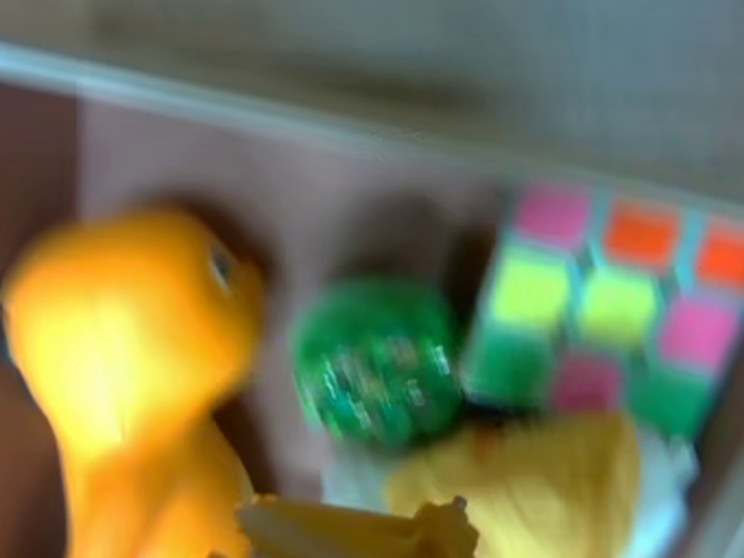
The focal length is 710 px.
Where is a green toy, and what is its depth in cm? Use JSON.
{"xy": [378, 332], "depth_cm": 18.9}
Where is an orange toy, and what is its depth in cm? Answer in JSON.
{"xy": [129, 295], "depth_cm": 17.8}
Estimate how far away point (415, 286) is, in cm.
22.2
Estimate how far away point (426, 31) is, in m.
0.194
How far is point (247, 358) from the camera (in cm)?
19.6
